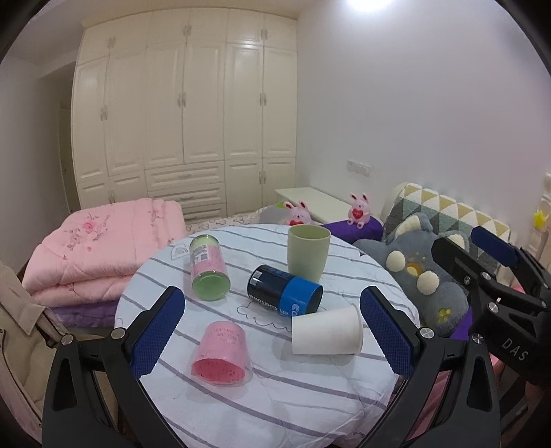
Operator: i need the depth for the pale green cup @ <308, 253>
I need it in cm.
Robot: approximately 35.2 centimetres
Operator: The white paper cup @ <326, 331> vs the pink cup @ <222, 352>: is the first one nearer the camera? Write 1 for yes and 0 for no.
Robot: 0
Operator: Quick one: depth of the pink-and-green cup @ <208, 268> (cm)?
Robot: approximately 33.2 centimetres
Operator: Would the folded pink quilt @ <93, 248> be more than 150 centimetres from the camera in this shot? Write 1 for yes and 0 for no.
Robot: 0
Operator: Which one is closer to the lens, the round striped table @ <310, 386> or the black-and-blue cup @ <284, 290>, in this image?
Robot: the round striped table
